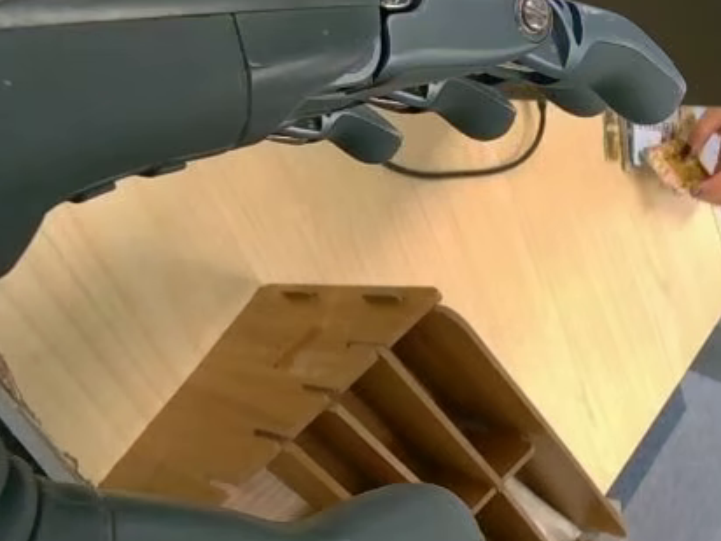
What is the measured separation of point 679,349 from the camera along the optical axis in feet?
1.987

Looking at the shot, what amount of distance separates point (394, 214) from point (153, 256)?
0.448 feet

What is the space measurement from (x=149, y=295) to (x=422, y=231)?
6.33 inches

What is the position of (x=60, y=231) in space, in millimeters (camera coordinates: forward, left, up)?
(302, 110, 14)

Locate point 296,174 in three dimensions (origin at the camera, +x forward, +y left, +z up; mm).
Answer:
(372, 29, 46)

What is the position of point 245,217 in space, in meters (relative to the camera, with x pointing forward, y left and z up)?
(0.355, 0.050, 0.023)

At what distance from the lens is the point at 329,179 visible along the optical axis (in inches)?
15.18

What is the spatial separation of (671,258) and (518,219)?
0.193 meters

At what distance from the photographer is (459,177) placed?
0.442m

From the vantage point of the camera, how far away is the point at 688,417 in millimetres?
1795

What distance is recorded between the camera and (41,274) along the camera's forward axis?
0.980 ft

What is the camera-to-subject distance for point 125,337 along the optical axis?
1.053 ft

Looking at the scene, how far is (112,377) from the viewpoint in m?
0.318

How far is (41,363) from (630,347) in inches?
16.33

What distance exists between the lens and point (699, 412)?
183.3 centimetres

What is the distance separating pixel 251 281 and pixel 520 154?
208mm

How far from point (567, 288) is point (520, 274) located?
52 mm

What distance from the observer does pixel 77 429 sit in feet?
1.018
